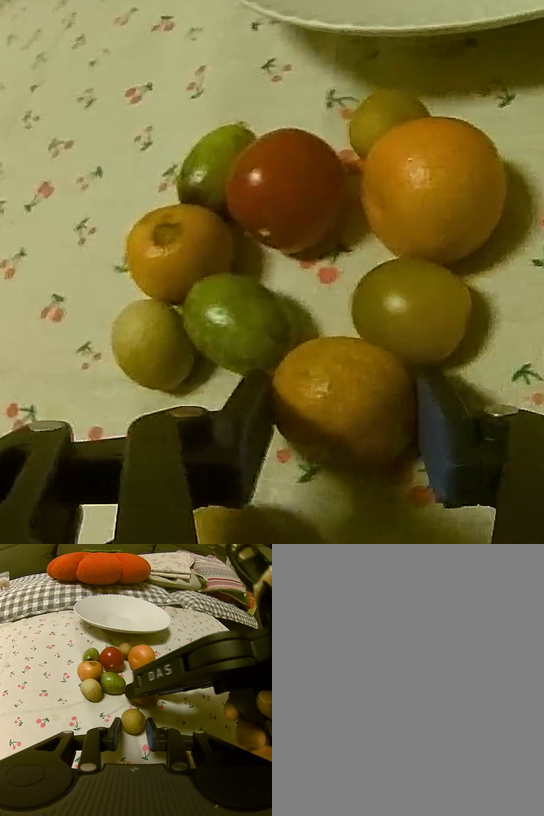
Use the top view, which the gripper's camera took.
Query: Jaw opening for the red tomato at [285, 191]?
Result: 3.7 centimetres
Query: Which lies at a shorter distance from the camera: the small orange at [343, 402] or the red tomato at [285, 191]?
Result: The small orange
